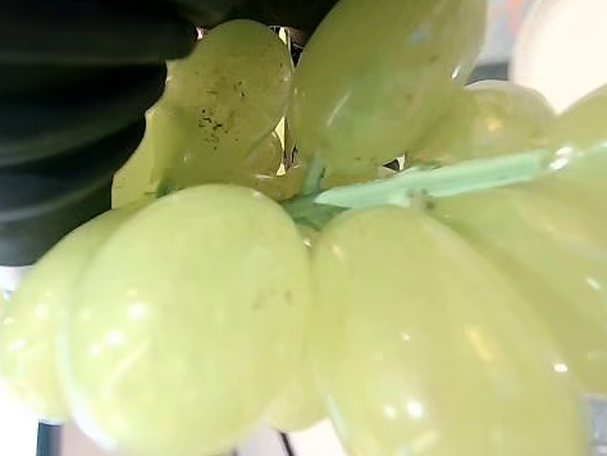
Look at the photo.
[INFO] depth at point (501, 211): 6.8cm.
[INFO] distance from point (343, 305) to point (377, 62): 4.2cm.
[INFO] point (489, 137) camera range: 7.6cm.
